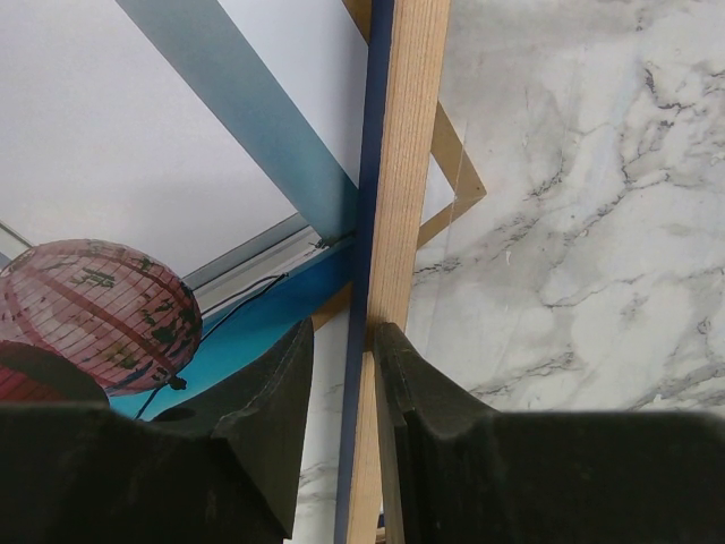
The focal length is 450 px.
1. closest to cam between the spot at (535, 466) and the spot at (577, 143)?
the spot at (535, 466)
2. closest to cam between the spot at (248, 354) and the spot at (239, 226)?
the spot at (239, 226)
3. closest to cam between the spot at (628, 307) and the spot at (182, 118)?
the spot at (182, 118)
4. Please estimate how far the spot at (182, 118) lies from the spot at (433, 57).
70 millimetres
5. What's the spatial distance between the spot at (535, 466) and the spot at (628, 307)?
221 millimetres
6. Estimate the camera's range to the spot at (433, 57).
118 millimetres
